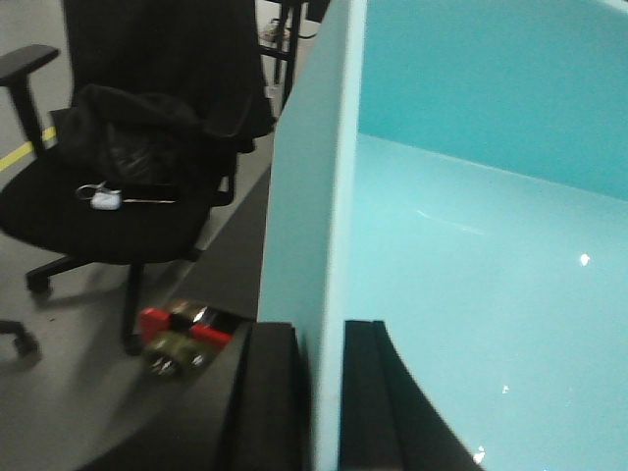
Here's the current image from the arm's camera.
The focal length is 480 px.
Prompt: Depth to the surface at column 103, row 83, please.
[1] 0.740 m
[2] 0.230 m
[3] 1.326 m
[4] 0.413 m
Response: [3]

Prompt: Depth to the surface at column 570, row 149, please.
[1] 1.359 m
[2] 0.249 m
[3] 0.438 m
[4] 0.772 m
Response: [2]

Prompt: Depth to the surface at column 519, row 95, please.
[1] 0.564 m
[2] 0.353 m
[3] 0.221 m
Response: [3]

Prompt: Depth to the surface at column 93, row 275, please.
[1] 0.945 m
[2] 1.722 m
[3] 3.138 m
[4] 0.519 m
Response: [2]

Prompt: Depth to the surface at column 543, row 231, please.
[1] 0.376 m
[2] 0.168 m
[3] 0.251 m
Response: [3]

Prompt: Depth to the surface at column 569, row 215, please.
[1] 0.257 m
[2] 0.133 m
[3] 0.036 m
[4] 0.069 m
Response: [1]

